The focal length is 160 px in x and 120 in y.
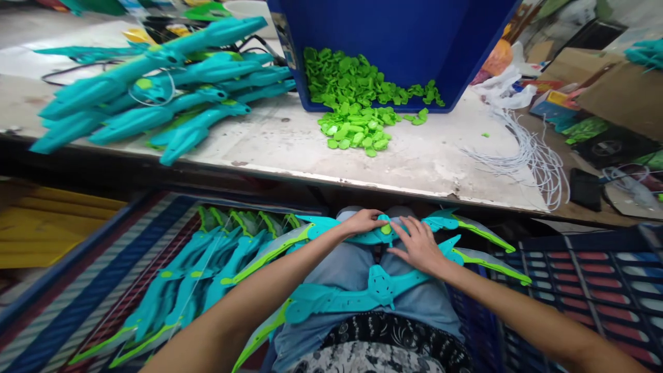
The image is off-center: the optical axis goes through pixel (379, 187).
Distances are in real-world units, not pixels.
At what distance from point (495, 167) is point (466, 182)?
0.116 meters

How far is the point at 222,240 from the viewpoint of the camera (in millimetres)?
670

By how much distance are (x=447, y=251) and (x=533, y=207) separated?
24.7cm

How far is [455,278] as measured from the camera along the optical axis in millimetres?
288

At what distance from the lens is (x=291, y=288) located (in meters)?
0.251

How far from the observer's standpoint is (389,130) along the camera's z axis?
1.560 ft

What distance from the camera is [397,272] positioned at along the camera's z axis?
37.6 centimetres

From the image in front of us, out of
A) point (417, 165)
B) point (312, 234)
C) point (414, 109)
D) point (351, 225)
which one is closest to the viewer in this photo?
point (351, 225)

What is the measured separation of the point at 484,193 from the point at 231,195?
2.942ft

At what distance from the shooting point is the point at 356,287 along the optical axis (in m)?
0.356

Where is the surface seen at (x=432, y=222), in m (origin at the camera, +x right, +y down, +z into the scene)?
(0.135, 0.119, 0.421)

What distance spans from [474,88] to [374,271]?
0.916 meters

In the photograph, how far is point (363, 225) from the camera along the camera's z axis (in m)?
0.335

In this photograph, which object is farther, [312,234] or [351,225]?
[312,234]

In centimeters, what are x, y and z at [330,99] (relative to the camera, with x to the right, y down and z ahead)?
(-13.7, -32.4, 46.4)

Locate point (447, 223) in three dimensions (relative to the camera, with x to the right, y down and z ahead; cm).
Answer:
(17.5, 12.4, 42.4)

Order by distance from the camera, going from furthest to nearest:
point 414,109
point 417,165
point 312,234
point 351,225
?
point 414,109, point 417,165, point 312,234, point 351,225

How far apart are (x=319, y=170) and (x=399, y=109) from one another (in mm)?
367

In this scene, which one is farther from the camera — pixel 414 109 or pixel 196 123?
pixel 414 109

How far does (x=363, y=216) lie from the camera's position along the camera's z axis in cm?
35.0

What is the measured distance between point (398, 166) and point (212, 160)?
0.405 meters

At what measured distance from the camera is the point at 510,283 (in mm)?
503
